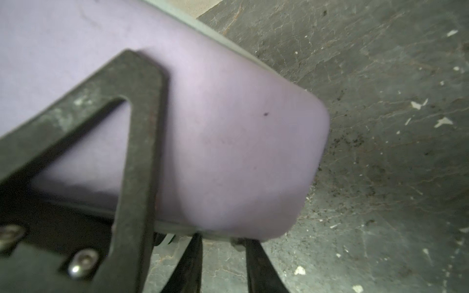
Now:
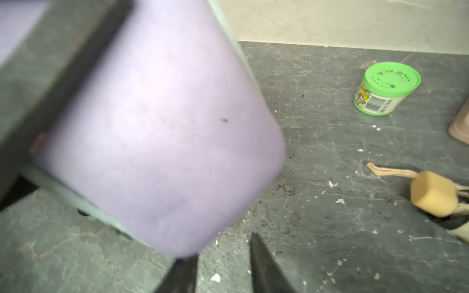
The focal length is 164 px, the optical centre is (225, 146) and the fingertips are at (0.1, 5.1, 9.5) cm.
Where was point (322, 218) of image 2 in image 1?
[421, 157]
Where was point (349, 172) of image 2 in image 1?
[442, 74]
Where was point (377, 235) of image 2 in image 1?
out of view
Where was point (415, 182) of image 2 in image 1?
out of view
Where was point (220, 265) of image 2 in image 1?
[299, 255]
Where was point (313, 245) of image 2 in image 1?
[419, 198]
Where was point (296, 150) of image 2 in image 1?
[344, 85]
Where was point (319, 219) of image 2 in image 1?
[415, 160]
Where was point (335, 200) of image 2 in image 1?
[433, 125]
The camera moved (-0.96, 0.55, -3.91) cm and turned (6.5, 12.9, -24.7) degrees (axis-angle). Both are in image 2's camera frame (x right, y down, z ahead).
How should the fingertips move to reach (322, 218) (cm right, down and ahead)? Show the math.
Same point in image 1: (421, 157)
Lens distortion: small, but non-square pixels can throw off triangulation
Estimated depth ≈ 22.6 cm
Right of the camera ≈ 13.4 cm
Down from the camera ≈ 9.2 cm
From the fingertips = (right, down, depth) − fingertips = (13.4, 9.2, 22.6) − (0.1, 5.1, 9.5) = (13.3, 4.1, 13.1) cm
Between the fingers? no
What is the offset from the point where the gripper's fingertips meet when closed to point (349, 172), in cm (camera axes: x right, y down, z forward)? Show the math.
Same point in image 1: (442, 74)
Lens distortion: small
Corrected for the turn = (442, 74) rotated by (-6.5, -12.9, 24.7) degrees = (365, 175)
Parallax in x = 365 − 349 = 16 px
Pixels from centre = 365 − 225 = 140 px
Depth = (focal length × move right − pixels from centre × move ahead) / parallax = (164 × (-0.96) − 140 × (-3.91)) / 16 = (-157.44 − (-547.4)) / 16 = 389.96 / 16 = 24.4 cm
Right of the camera ≈ 18.4 cm
Down from the camera ≈ 3.5 cm
From the fingertips = (right, down, depth) − fingertips = (18.4, 3.5, 24.4) − (0.1, 5.1, 9.5) = (18.3, -1.6, 14.9) cm
Between the fingers? no
